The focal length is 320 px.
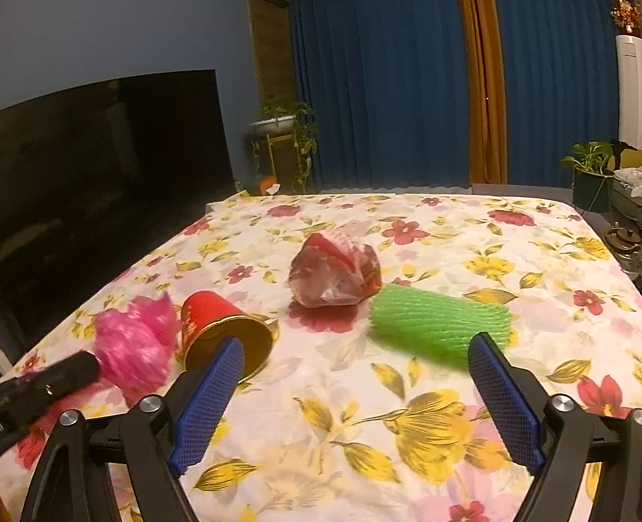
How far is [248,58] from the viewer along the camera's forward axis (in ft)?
6.71

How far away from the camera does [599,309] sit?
0.746 feet

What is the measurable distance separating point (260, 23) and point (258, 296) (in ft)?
9.33

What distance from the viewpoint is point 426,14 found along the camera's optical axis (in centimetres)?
212.4

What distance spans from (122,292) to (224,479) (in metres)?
0.38

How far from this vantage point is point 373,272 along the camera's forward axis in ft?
1.03

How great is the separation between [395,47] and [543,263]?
113.66 inches

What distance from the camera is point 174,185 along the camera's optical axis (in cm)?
140.1

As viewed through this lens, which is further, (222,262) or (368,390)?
(222,262)

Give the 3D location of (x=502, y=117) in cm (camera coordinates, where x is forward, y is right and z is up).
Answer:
(233.1, 162.2, 132.5)

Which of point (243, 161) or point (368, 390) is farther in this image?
point (243, 161)

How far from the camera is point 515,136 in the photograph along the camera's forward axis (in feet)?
7.73

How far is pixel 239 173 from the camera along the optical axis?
6.865ft

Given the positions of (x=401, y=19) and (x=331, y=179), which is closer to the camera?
(x=401, y=19)

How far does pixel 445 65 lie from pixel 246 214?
8.756 ft

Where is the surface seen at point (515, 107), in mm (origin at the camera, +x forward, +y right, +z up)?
(2233, 1737, 1412)

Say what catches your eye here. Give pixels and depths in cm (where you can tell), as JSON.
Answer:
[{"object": "table", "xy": [407, 434], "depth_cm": 18.3}, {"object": "green foam net sleeve", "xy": [441, 324]}, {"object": "red cup", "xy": [226, 334]}, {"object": "crumpled red-and-clear wrapper", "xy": [336, 269]}, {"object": "large television", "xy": [90, 167], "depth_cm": 94.3}, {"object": "pink bag", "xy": [134, 345], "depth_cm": 14.9}]

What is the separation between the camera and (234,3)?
1.74 metres
